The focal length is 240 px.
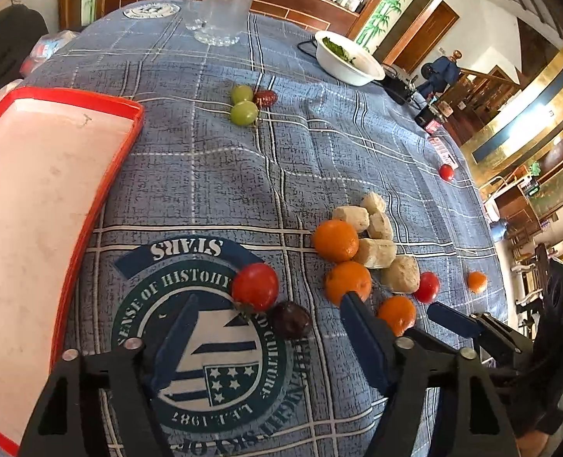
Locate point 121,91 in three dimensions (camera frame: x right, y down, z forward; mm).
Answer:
(-174, -154, 188)

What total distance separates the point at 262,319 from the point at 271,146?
16.0cm

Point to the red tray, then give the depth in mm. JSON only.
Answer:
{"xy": [133, 113], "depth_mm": 160}

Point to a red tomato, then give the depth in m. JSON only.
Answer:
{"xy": [256, 286], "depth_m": 0.139}

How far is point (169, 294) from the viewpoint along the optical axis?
0.137 metres

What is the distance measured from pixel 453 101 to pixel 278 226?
3857 millimetres

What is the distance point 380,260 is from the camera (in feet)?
0.629

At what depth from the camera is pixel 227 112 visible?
22.5 cm

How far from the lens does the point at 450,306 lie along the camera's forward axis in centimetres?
24.3

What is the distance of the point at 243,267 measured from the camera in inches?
6.45

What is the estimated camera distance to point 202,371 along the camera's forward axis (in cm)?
12.5

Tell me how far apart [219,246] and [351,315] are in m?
0.103

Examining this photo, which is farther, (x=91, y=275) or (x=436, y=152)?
(x=436, y=152)

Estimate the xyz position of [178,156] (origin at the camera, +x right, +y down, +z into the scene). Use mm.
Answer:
(-87, -62, 183)

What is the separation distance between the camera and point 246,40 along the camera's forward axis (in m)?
0.328

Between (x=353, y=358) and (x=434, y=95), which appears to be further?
(x=434, y=95)

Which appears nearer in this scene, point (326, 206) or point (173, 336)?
point (173, 336)

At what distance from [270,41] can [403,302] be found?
18.60 inches

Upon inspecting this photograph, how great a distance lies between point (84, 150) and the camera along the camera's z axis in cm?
14.5
